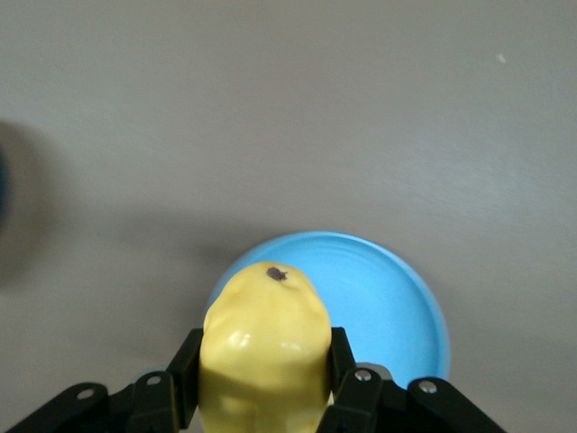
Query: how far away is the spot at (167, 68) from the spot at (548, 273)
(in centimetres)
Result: Around 38 cm.
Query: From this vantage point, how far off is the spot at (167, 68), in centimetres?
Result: Roughly 32 cm.
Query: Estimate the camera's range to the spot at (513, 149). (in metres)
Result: Roughly 0.28 m.
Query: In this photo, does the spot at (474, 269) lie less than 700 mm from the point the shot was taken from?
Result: yes
